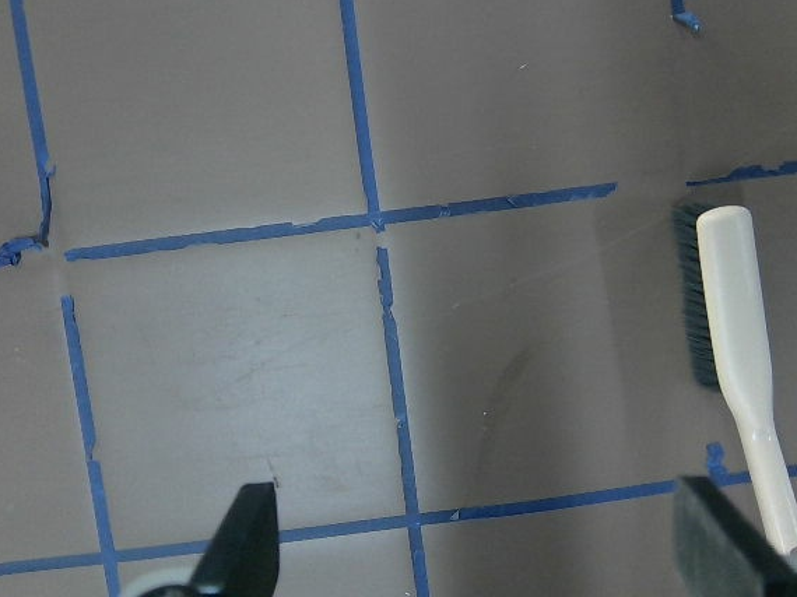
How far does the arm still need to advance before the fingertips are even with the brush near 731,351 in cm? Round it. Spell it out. twenty-eight centimetres
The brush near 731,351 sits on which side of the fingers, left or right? right
